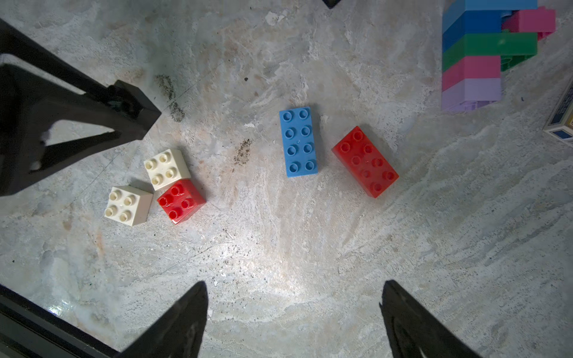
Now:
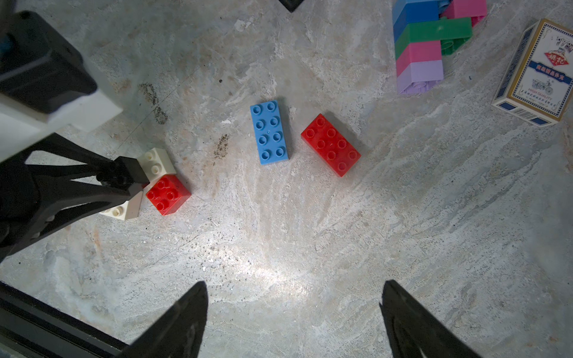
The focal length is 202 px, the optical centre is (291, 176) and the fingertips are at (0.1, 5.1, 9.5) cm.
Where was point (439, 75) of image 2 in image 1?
[497, 96]
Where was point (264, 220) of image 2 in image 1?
[285, 236]
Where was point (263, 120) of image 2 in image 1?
[293, 128]
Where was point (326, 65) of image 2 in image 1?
[364, 72]
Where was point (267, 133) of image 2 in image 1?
[297, 143]
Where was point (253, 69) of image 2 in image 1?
[283, 69]
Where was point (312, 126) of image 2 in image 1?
[348, 140]
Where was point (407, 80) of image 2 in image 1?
[458, 97]
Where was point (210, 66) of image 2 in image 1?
[235, 61]
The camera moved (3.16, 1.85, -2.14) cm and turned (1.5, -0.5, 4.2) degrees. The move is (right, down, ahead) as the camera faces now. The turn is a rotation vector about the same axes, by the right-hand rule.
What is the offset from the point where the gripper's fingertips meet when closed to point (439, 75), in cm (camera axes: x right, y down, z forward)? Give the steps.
Match in image 1: (497, 96)
Lens distortion: small
Without the rotation = (497, 96) rotated by (-1.5, 0.5, -4.2) degrees = (492, 87)
Disparity in x = 492 − 439 = 53 px
Pixels from centre = 492 − 291 = 201 px
Depth = (focal length × move right − pixels from centre × move ahead) ÷ disparity = (202 × 3.16 − 201 × (-2.14)) ÷ 53 = (638.32 − (-430.14)) ÷ 53 = 1068.46 ÷ 53 = 20.2 cm
Right of the camera ≈ 14.8 cm
Down from the camera ≈ -9.5 cm
From the fingertips = (right, down, depth) − fingertips = (14.8, -9.5, 20.2) − (0.1, 5.1, 9.5) = (14.7, -14.6, 10.7) cm
If I closed now, would that point be between the fingertips? no
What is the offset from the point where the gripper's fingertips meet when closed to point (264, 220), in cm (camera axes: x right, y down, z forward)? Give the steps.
Match in image 1: (285, 236)
Lens distortion: small
Without the rotation = (285, 236) rotated by (-1.5, 0.5, -4.2) degrees = (291, 242)
Disparity in x = 291 − 264 = 27 px
Pixels from centre = 291 − 291 = 0 px
Depth = (focal length × move right − pixels from centre × move ahead) ÷ disparity = (202 × 3.16 − 0 × (-2.14)) ÷ 27 = (638.32 − 0) ÷ 27 = 638.32 ÷ 27 = 23.6 cm
Right of the camera ≈ -3.2 cm
Down from the camera ≈ 4.8 cm
From the fingertips = (right, down, depth) − fingertips = (-3.2, 4.8, 23.6) − (0.1, 5.1, 9.5) = (-3.3, -0.3, 14.1) cm
If I closed now, would that point be between the fingertips? no
